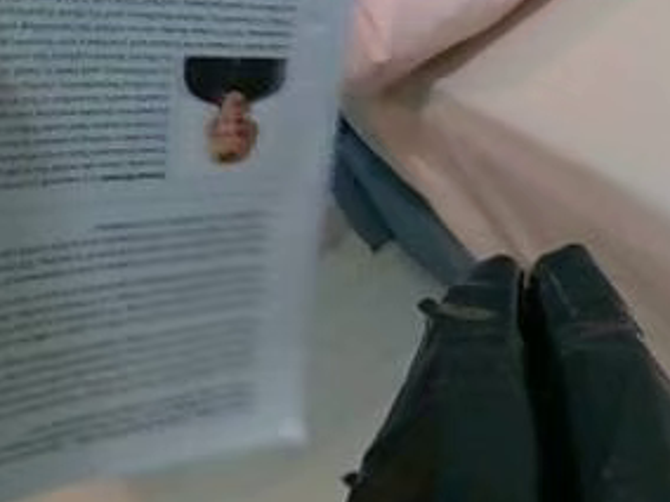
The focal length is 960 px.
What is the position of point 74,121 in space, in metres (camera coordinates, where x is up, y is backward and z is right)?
(0.034, -0.250, -0.066)

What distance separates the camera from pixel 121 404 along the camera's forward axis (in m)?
0.30

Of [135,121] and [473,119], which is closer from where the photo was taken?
[135,121]

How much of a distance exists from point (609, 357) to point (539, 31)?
29.22 inches

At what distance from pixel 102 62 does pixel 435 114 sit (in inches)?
22.94

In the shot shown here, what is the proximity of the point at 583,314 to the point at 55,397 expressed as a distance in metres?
0.23

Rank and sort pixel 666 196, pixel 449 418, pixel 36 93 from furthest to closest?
pixel 666 196 > pixel 36 93 > pixel 449 418

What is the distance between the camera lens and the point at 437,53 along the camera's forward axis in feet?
2.58

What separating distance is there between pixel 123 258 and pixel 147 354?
34 mm

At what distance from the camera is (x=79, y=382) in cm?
28.6

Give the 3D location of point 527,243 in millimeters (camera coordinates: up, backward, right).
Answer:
(7, -756, 153)

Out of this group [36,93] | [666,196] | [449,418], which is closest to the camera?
[449,418]

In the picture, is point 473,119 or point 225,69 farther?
point 473,119

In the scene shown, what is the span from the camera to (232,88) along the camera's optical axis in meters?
0.27

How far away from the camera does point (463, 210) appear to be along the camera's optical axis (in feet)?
2.80

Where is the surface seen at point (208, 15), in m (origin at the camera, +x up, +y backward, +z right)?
(0.063, -0.254, -0.033)

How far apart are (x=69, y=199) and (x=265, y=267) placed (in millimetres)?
68

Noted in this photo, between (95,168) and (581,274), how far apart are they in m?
0.19

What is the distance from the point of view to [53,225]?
26.0cm

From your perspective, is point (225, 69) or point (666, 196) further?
point (666, 196)

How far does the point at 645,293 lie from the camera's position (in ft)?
2.00

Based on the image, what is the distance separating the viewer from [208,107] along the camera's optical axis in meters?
0.27

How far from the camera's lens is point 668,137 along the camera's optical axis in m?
0.61
